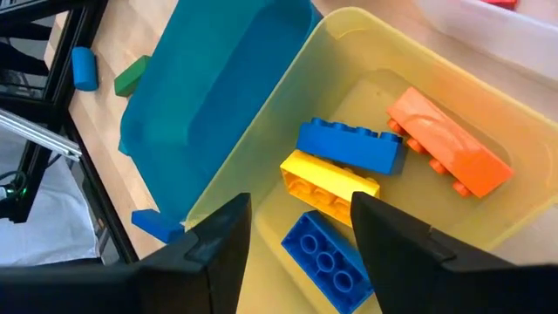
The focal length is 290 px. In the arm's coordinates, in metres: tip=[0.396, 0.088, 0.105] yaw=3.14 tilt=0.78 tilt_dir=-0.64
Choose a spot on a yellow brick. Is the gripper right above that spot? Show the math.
Yellow brick: pixel (327, 182)
Where the gripper would land: (389, 194)
Gap right in the picture ≈ -0.027 m
Gap up in the picture ≈ 0.008 m
Picture right, in the arm's axes = (cos(yaw), sin(yaw)) = (cos(3.14), sin(3.14)) = (-1.000, 0.002)
Picture up, in the arm's axes = (-sin(yaw), cos(yaw)) = (-0.002, -1.000)
Move = gap right × picture right + gap up × picture up = -0.027 × (-1.000, 0.002) + 0.008 × (-0.002, -1.000) = (0.027, -0.008) m
New position = tip + move = (0.396, 0.088) + (0.027, -0.008) = (0.423, 0.080) m
Distance to move = √(0.027² + (-0.008)²) = 0.028 m
Lined up (within 0.02 m)? 0.028 ≥ 0.02, so no
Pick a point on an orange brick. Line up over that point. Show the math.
Orange brick: pixel (445, 139)
Where the gripper would land: (389, 194)
Gap right in the picture ≈ 0.038 m
Gap up in the picture ≈ 0.030 m
Picture right, in the arm's axes = (cos(yaw), sin(yaw)) = (cos(3.14), sin(3.14)) = (-1.000, 0.002)
Picture up, in the arm's axes = (-sin(yaw), cos(yaw)) = (-0.002, -1.000)
Move = gap right × picture right + gap up × picture up = 0.038 × (-1.000, 0.002) + 0.030 × (-0.002, -1.000) = (-0.038, -0.030) m
New position = tip + move = (0.396, 0.088) + (-0.038, -0.030) = (0.358, 0.058) m
Distance to move = √((-0.038)² + (-0.030)²) = 0.048 m
Lined up before the move (within 0.02 m)? 0.048 ≥ 0.02, so no
